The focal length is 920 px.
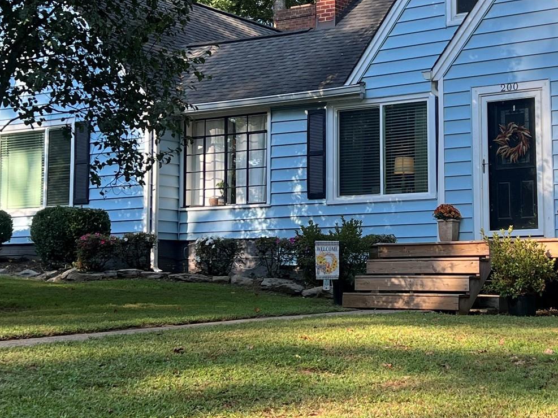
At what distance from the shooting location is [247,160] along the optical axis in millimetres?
16955

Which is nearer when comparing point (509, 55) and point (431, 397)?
point (431, 397)

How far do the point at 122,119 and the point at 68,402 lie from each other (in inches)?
280

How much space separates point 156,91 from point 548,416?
8.58m

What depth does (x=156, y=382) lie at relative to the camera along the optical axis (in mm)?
5929

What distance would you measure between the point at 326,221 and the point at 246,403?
10.2m

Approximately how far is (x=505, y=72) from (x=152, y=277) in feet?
23.5

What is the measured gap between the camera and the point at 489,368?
642cm

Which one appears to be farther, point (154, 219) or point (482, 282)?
point (154, 219)

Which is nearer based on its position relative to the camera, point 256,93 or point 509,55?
point 509,55

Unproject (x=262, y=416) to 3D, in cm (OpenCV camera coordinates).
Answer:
(-8, 111, 502)

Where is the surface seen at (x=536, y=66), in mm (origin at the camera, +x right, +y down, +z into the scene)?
(3600, -1989, 12473)

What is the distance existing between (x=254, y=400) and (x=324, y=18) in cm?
1392

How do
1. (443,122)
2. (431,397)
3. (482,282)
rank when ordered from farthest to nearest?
1. (443,122)
2. (482,282)
3. (431,397)

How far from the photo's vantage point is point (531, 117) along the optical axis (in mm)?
12638

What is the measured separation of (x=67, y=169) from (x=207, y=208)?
322 cm

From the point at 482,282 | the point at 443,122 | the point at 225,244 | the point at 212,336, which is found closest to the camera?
the point at 212,336

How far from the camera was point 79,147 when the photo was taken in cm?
1797

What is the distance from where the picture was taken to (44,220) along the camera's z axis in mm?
17187

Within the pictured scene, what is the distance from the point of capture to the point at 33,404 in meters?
5.37

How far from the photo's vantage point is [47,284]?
47.6ft

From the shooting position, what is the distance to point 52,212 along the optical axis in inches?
676

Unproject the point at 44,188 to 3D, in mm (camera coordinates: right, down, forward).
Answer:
(-4586, -418, 18737)
